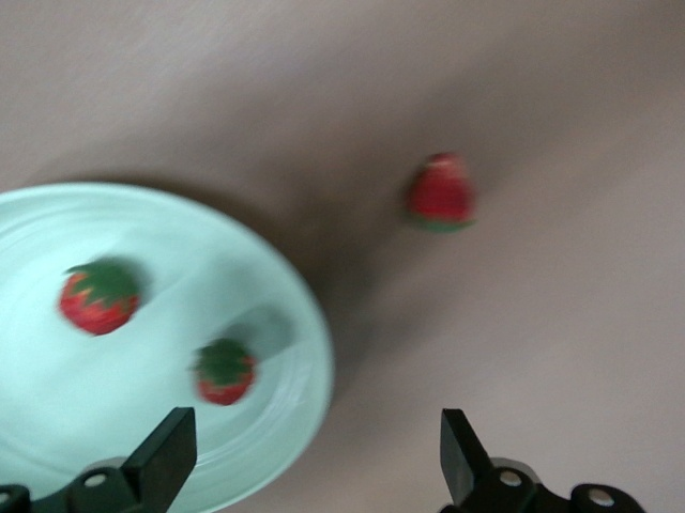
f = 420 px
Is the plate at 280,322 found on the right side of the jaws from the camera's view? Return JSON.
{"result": false}
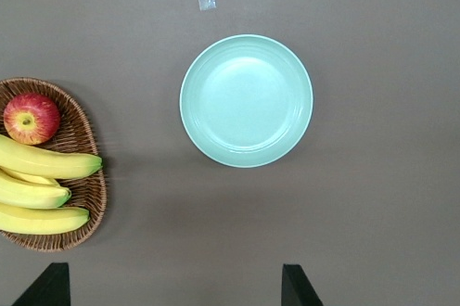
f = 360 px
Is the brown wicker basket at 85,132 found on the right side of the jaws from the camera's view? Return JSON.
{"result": false}
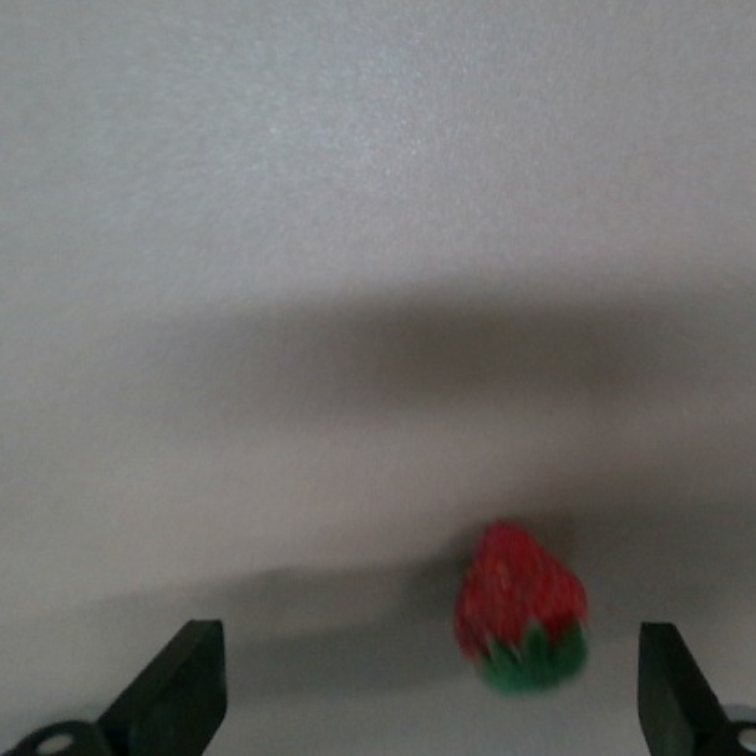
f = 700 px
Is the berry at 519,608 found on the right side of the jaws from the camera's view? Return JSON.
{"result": true}
